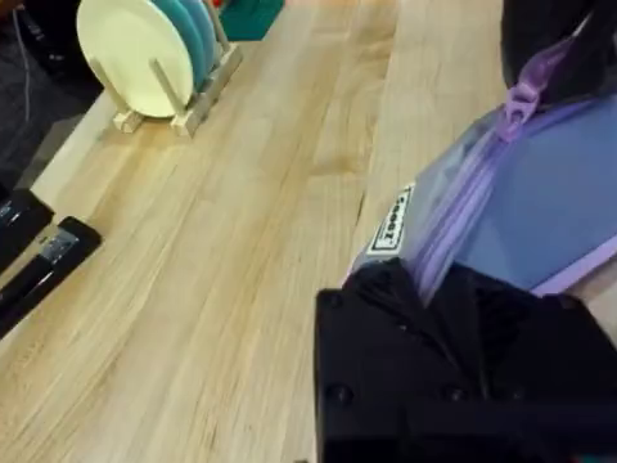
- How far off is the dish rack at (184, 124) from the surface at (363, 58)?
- approximately 7.1in
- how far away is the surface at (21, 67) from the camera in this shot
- approximately 100.8in
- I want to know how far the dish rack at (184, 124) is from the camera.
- approximately 16.6in
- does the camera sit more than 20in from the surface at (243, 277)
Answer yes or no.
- no
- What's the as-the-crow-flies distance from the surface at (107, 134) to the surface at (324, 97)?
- approximately 8.7in
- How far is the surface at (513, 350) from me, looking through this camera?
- approximately 4.4in
